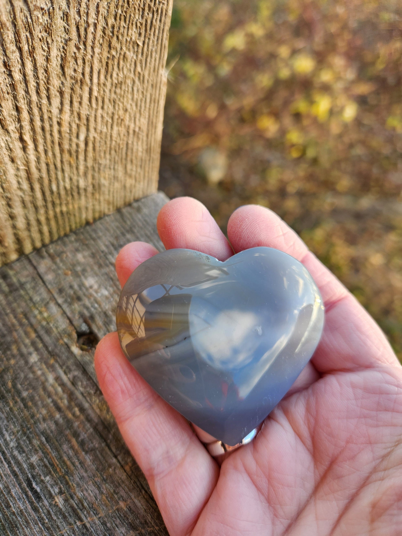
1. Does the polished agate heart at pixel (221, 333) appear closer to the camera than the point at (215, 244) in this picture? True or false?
true
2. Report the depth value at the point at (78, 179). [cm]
I'd estimate 17.0 cm.
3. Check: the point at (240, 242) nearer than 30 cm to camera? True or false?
true
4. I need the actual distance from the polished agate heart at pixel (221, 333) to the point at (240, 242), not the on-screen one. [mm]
Estimated: 44 mm.
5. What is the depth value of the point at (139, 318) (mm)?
Around 145 mm.
